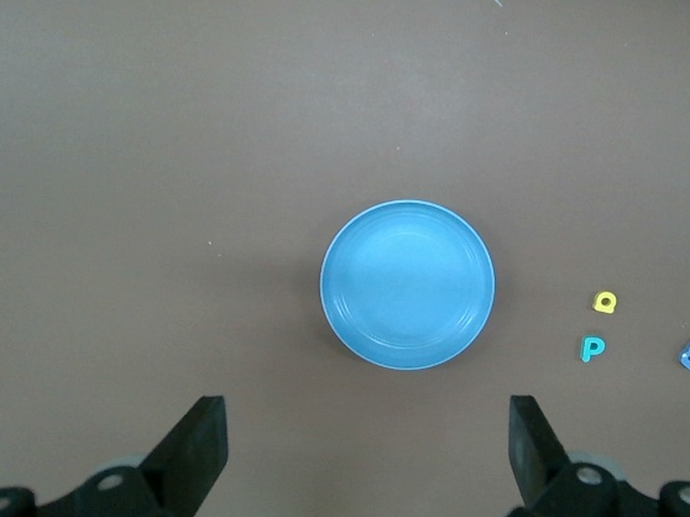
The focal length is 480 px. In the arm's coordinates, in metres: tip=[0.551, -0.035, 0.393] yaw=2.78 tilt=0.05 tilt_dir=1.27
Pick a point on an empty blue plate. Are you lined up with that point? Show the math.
Empty blue plate: at (407, 283)
Where the gripper would land: (389, 231)
Gap right in the picture ≈ 0.019 m
Gap up in the picture ≈ -0.062 m
Picture right, in the arm's axes = (cos(yaw), sin(yaw)) = (cos(2.78), sin(2.78)) = (-0.935, 0.354)
Picture up, in the arm's axes = (-sin(yaw), cos(yaw)) = (-0.354, -0.935)
Move = gap right · picture right + gap up · picture up = 0.019 · (-0.935, 0.354) + (-0.062) · (-0.354, -0.935) = (0.004, 0.065) m
Target = tip + move = (0.551, -0.035) + (0.004, 0.065) = (0.555, 0.030) m
Distance to move = √(0.004² + 0.065²) = 0.065 m
Lined up (within 0.02 m)? 0.065 ≥ 0.02, so no
